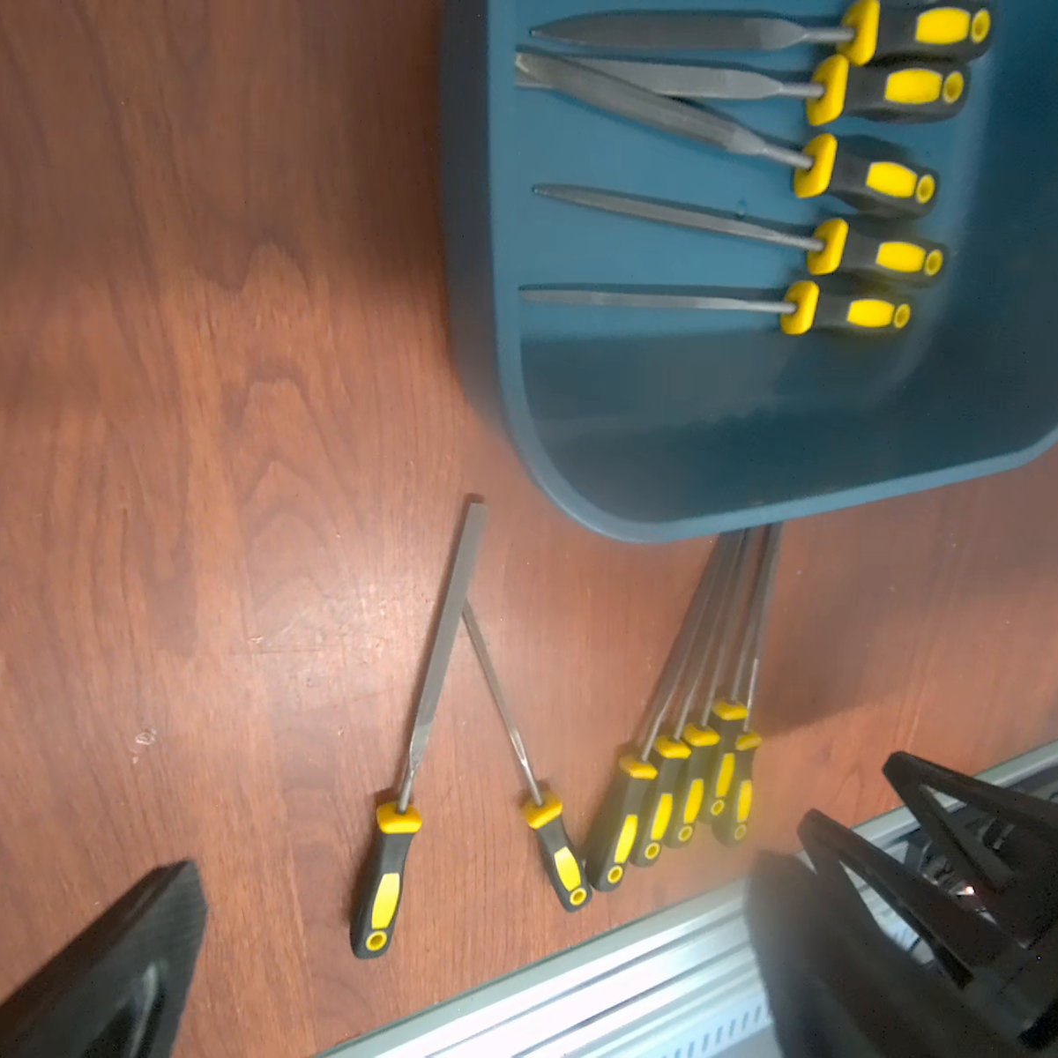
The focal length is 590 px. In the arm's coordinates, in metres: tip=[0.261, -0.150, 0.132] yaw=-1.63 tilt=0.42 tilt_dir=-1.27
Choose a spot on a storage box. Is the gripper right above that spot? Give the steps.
Storage box: pixel (747, 412)
Where the gripper would land: (342, 591)
Gap right in the picture ≈ 0.157 m
Gap up in the picture ≈ 0.049 m
Picture right, in the arm's axes = (cos(yaw), sin(yaw)) = (cos(-1.63), sin(-1.63)) = (-0.059, -0.998)
Picture up, in the arm's axes = (-sin(yaw), cos(yaw)) = (0.998, -0.059)
Move = gap right × picture right + gap up × picture up = 0.157 × (-0.059, -0.998) + 0.049 × (0.998, -0.059) = (0.040, -0.160) m
Target = tip + move = (0.261, -0.150) + (0.040, -0.160) = (0.301, -0.310) m
Distance to move = √(0.040² + (-0.160)²) = 0.165 m
Lined up (within 0.02 m)? 0.165 ≥ 0.02, so no
